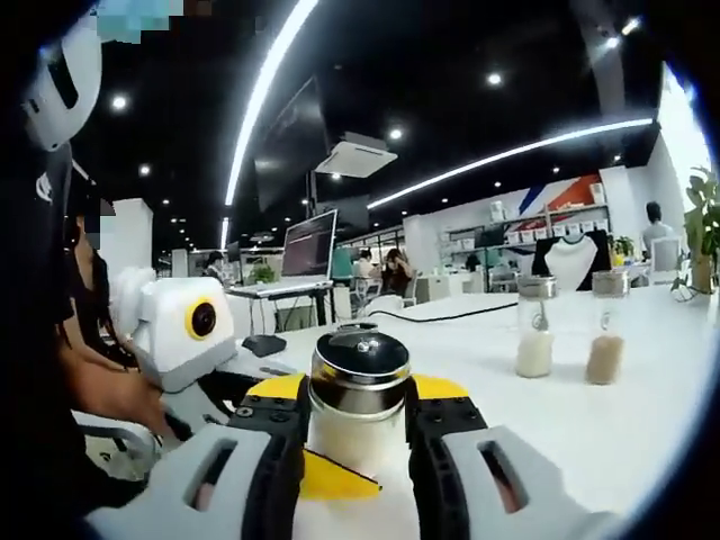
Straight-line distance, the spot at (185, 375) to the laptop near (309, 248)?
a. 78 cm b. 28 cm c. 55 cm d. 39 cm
a
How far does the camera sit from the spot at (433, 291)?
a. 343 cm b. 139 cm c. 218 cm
a
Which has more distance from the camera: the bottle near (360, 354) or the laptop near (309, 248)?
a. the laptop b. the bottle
a
